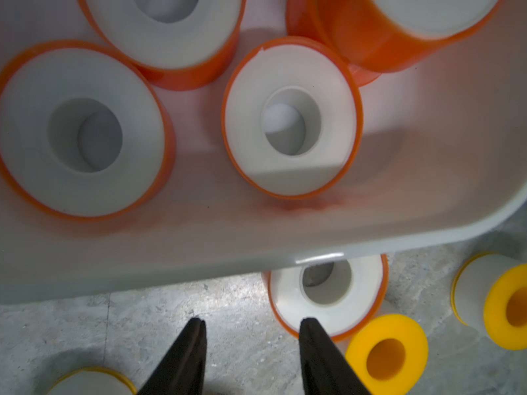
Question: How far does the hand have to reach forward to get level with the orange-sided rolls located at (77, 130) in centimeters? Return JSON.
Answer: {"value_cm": 5.6}

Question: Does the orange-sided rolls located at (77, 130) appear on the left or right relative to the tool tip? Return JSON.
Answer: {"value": "left"}

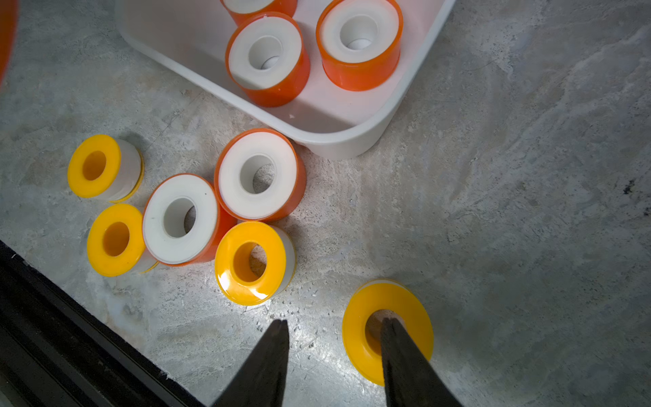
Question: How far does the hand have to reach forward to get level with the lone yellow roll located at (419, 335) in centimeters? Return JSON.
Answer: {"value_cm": 3.1}

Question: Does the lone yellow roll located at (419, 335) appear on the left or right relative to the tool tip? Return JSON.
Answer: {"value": "right"}

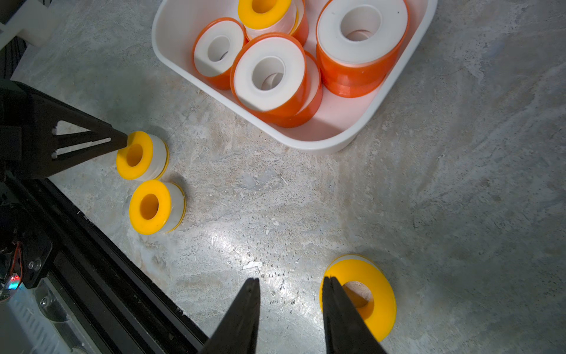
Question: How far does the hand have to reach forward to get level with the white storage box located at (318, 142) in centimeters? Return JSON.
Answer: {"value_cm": 7.2}

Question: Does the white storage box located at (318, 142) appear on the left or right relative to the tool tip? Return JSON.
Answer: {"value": "right"}

